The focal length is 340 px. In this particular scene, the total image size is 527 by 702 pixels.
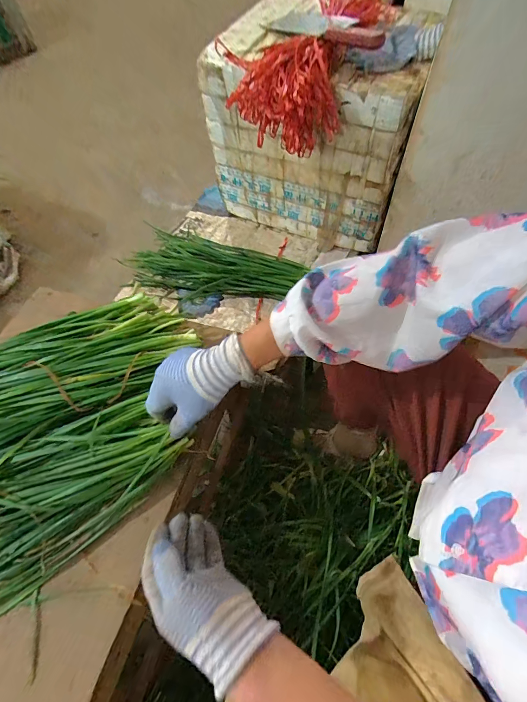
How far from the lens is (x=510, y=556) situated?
194 mm

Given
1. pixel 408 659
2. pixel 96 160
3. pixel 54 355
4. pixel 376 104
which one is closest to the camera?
pixel 408 659

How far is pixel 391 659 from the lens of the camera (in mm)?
325

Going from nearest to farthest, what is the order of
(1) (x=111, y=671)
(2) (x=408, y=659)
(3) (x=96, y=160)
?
(2) (x=408, y=659) < (1) (x=111, y=671) < (3) (x=96, y=160)

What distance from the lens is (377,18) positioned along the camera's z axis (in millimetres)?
770

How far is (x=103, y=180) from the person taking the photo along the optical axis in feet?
5.114

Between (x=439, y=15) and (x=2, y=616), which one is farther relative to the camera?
(x=439, y=15)

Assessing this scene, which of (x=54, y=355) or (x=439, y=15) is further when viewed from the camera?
(x=439, y=15)

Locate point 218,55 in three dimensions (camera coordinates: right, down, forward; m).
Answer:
(-0.079, -0.538, 0.667)

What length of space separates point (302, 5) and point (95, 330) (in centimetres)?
83.1

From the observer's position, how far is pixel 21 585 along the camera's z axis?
0.398m

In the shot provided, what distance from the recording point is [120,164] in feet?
4.985

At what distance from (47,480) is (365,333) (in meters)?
0.419

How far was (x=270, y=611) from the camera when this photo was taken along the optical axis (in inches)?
22.22

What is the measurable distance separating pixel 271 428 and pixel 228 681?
2.196 ft

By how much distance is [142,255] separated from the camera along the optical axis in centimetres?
85.8

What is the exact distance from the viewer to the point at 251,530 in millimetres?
693

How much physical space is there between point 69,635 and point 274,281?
2.196 ft

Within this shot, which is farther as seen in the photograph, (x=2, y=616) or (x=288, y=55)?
(x=288, y=55)

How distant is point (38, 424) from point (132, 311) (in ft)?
0.709

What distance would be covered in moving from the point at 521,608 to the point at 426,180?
70.5 cm

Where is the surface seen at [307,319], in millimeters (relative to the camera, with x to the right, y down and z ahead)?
(47, -31, 349)

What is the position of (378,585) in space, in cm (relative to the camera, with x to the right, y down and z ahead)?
(16.8, 34.3, 46.0)
